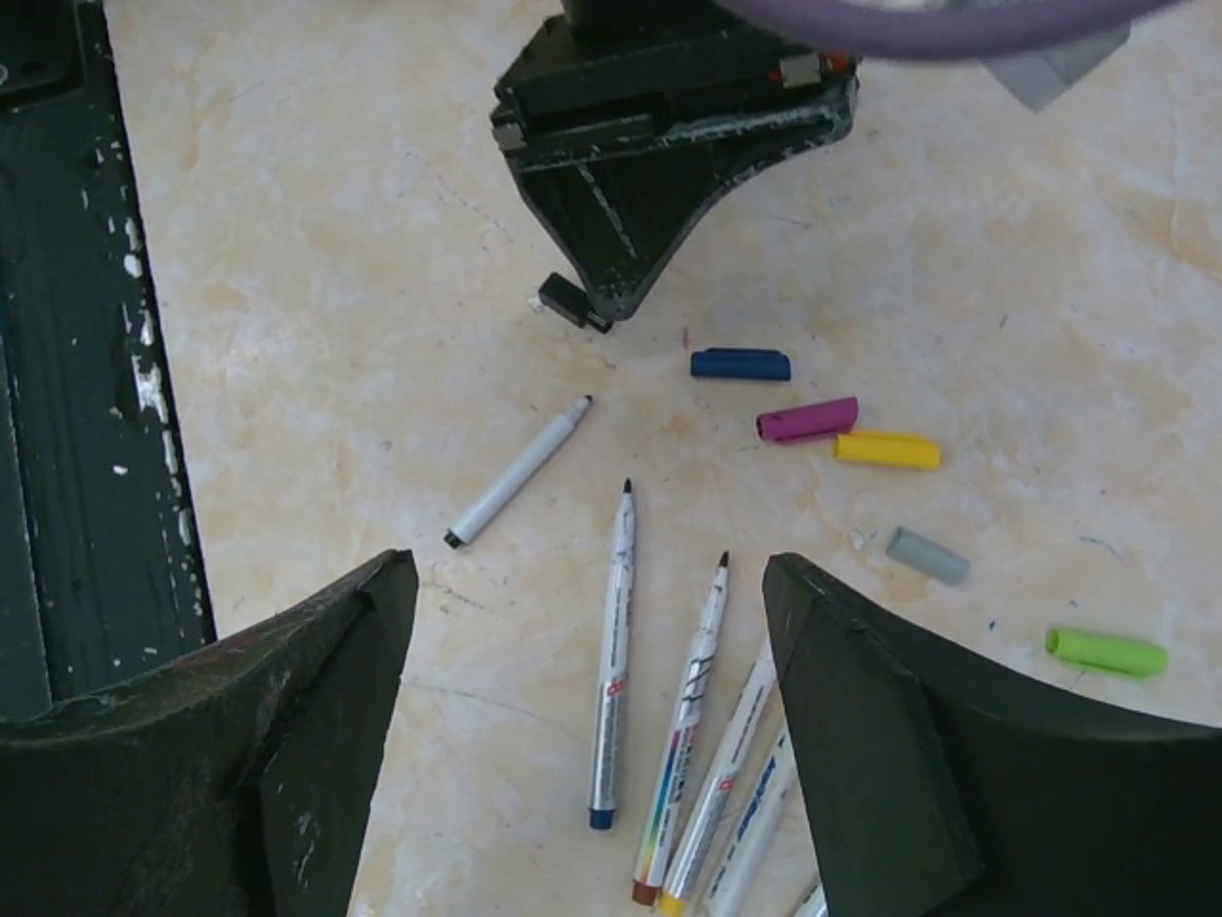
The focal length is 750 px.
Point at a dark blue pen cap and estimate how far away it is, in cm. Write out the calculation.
Location: (722, 362)
Endpoints: (691, 361), (789, 366)
Size in pixels = sqrt((789 - 691)^2 + (366 - 361)^2) = 98 px
True size ≈ 4.1 cm
Distance from the camera = focal length * true size / size in pixels = 750 * 4.1 / 98 = 31.4 cm
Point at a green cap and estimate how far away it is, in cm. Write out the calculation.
Location: (1104, 654)
Endpoints: (1045, 644), (1167, 664)
Size in pixels = sqrt((1167 - 1045)^2 + (664 - 644)^2) = 124 px
True size ≈ 4.5 cm
Distance from the camera = focal length * true size / size in pixels = 750 * 4.5 / 124 = 27.2 cm
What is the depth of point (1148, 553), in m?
0.307
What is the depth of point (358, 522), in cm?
31.3
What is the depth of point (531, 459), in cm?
31.1
